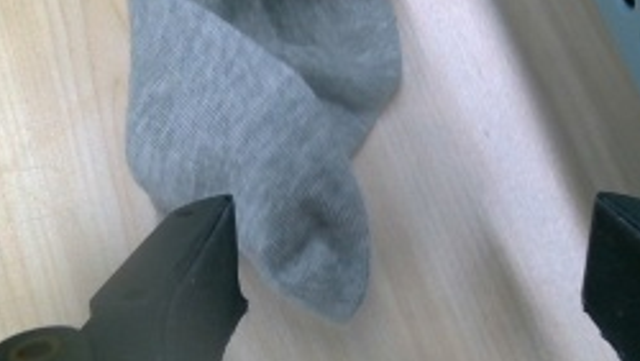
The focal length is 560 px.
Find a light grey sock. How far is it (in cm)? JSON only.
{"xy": [267, 65], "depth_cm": 14.0}
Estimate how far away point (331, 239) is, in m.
0.149
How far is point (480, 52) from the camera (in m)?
0.166
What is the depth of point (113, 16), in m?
0.182
